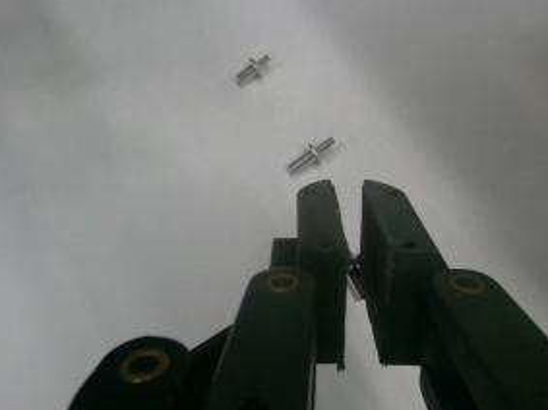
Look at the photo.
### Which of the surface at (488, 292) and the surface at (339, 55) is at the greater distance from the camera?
the surface at (339, 55)

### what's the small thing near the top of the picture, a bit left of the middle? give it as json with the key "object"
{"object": "small silver metal pin with a collar around its middle"}

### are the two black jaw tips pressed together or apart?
slightly apart

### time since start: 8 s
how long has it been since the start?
8 seconds

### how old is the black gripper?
i can't tell its age from the photo.

